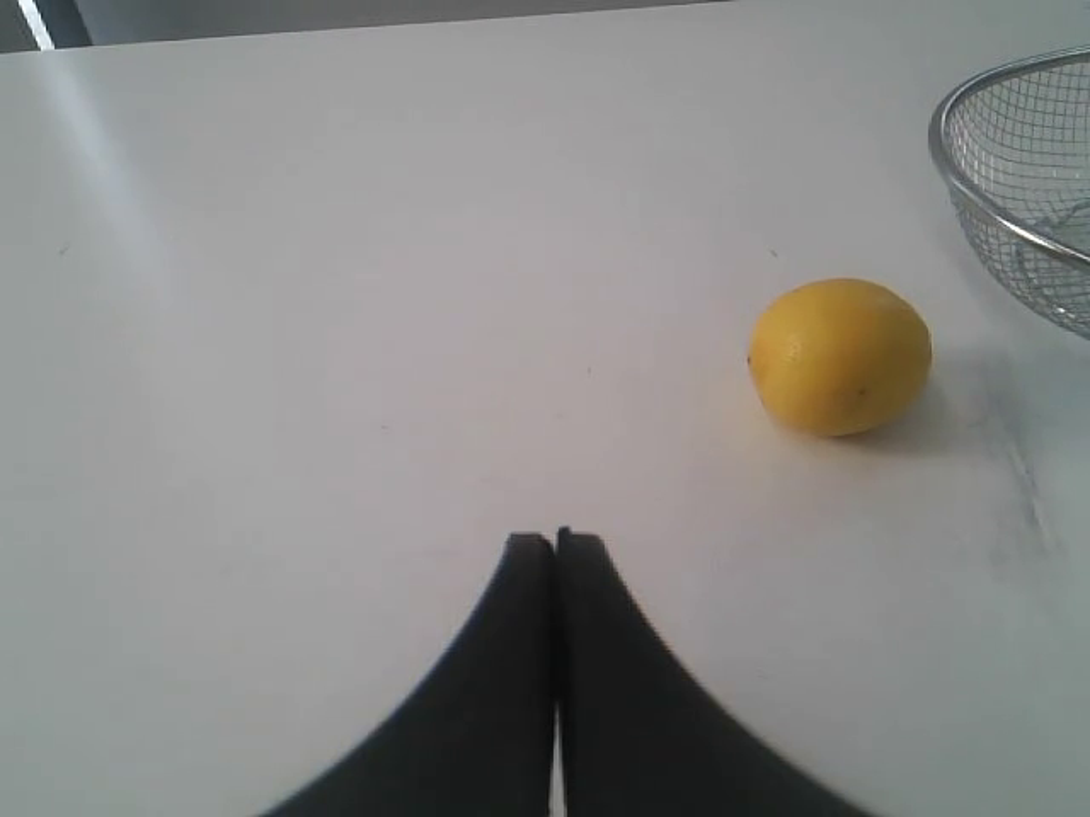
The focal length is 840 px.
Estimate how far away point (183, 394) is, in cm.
34.3
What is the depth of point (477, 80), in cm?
58.1
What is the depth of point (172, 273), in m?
0.41
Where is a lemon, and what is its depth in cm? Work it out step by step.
Pixel: (842, 354)
Edge pixels: (840, 278), (840, 436)
Span in pixels = 436 - 278 = 158 px
Physical span ~ 5.6 cm
Distance = focal length * physical span / span in pixels = 840 * 5.6 / 158 = 29.8 cm
